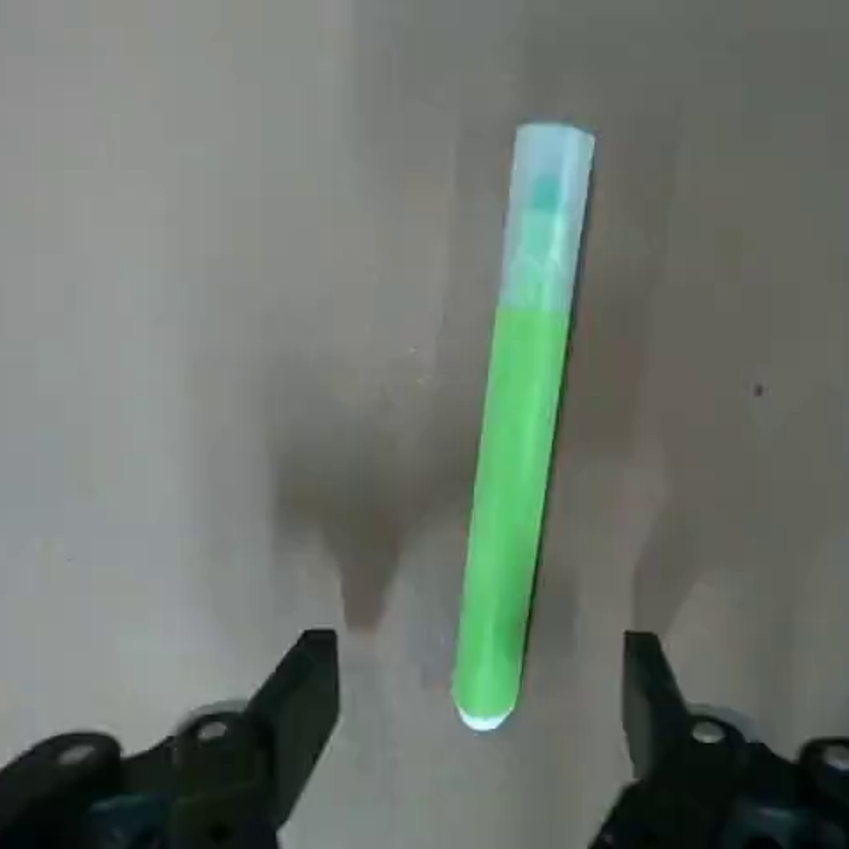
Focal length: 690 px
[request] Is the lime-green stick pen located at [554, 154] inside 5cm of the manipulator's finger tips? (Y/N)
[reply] N.
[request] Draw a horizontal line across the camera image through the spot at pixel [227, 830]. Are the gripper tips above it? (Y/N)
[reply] Y.
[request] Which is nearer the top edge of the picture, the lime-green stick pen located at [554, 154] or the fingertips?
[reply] The lime-green stick pen located at [554, 154].
